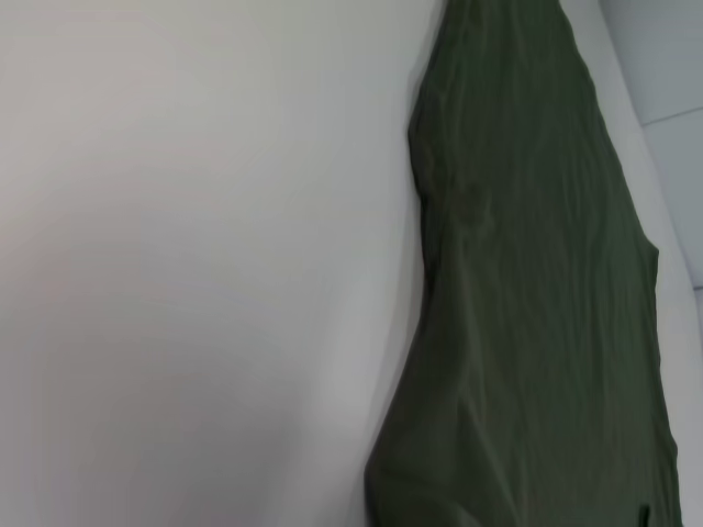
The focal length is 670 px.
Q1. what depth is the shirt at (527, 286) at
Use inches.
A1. The shirt at (527, 286) sits about 15.2 inches away.

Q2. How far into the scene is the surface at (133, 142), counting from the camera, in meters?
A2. Depth: 0.159 meters.

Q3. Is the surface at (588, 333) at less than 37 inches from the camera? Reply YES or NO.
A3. YES

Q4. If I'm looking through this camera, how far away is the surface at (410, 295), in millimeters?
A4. It's 267 millimeters away.

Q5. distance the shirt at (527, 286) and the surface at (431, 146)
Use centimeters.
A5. Roughly 13.2 centimeters in a straight line.

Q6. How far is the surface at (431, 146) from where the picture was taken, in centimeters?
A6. It's 29.2 centimeters away.

